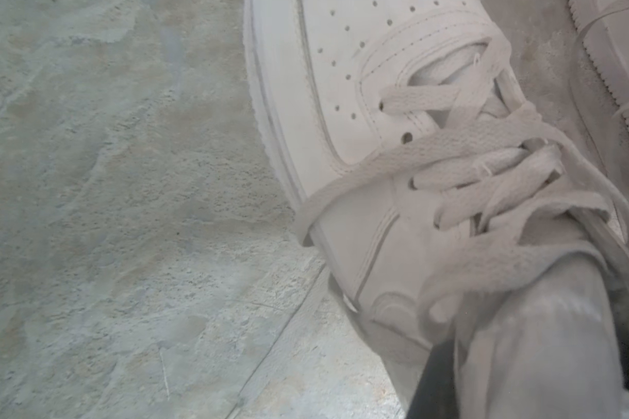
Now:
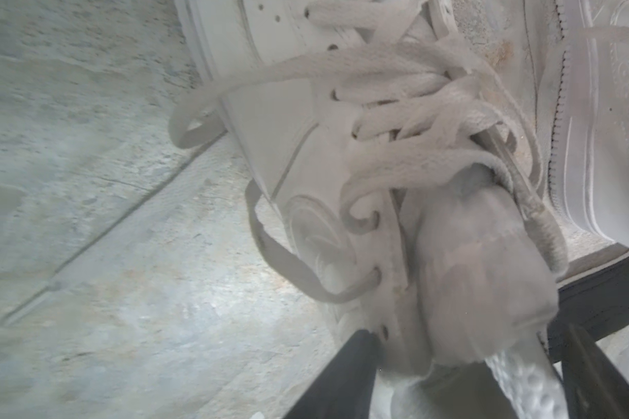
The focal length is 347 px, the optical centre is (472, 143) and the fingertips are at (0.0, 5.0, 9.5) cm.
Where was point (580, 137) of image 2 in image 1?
out of view
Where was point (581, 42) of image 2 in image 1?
out of view
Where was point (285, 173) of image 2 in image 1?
[369, 270]
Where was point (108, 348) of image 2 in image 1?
out of view
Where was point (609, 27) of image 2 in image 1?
out of view
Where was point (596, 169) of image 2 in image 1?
out of view
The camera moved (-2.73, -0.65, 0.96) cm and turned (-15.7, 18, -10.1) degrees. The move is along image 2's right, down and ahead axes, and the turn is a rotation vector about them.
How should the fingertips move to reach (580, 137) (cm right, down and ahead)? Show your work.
Match in image 1: out of view, so can't triangulate
Depth ≈ 21.3 cm
Right of the camera = (x − centre x) × depth ÷ focal length = (580 − 472) × 21.3 ÷ 347 = 6.6 cm
Down from the camera = (y − centre y) × depth ÷ focal length = (137 − 143) × 21.3 ÷ 347 = -0.4 cm
Offset = (right, down, depth) − fingertips = (6.6, -0.4, 21.3) − (0.0, 5.0, 9.5) = (6.6, -5.4, 11.8) cm
Would closing now pinch that exact spot? no
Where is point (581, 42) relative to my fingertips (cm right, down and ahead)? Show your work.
Match in image 1: out of view, so can't triangulate
Depth ≈ 20.2 cm
Right of the camera ≈ 6.4 cm
Down from the camera ≈ -5.6 cm
Offset = (right, down, depth) − fingertips = (6.4, -5.6, 20.2) − (0.0, 5.0, 9.5) = (6.4, -10.6, 10.7) cm
Would closing now pinch that exact spot? no
